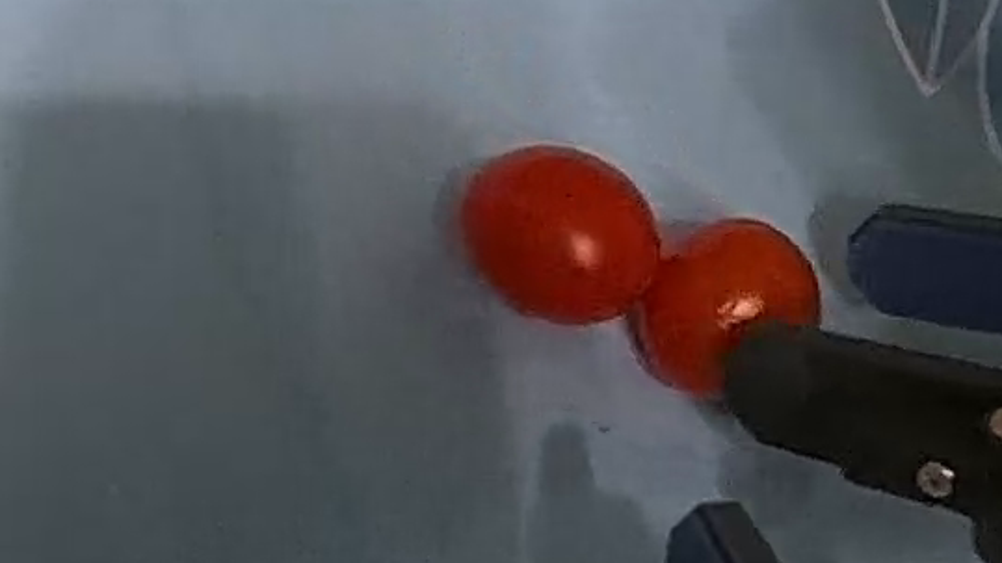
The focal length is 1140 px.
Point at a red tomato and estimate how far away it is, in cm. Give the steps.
Location: (560, 231)
Edge pixels: (463, 196), (654, 273)
Span in pixels = √((654 − 463)² + (273 − 196)²) = 206 px
Real span ≈ 3.1 cm
Distance = focal length × real span ÷ span in pixels = 1140 × 3.1 ÷ 206 = 17.2 cm
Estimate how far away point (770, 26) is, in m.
0.216
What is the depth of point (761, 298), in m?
0.160
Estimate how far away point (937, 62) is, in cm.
21.7
